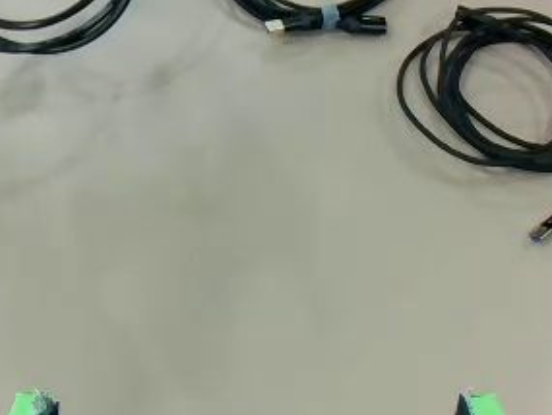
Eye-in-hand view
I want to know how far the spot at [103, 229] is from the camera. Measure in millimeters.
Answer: 481 millimeters
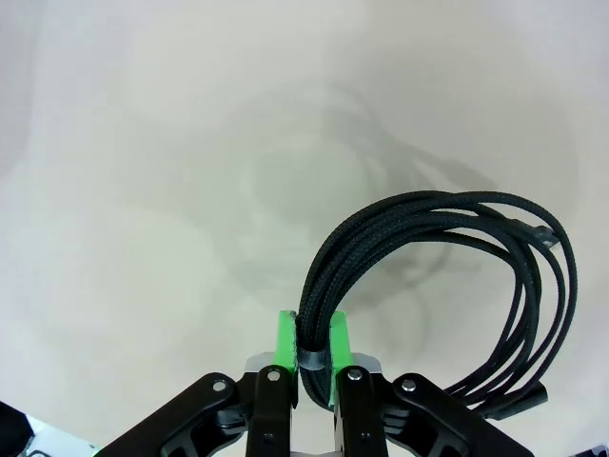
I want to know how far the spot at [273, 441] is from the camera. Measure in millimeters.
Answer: 82 millimeters
